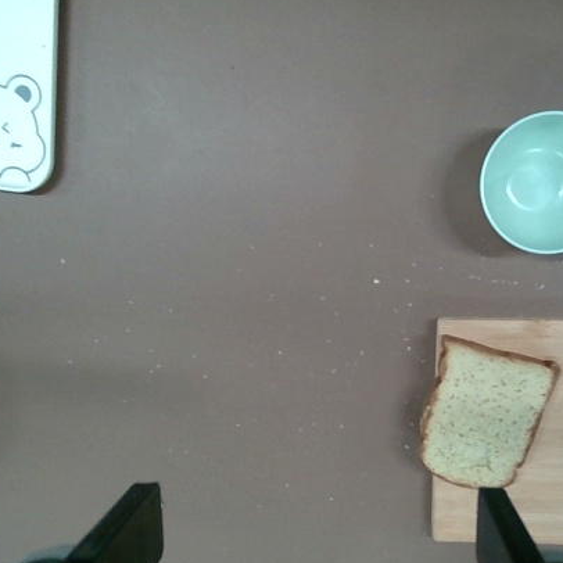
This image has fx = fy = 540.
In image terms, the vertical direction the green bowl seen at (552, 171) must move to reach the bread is down.
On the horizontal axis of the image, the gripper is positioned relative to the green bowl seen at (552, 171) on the left.
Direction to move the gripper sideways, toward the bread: right.
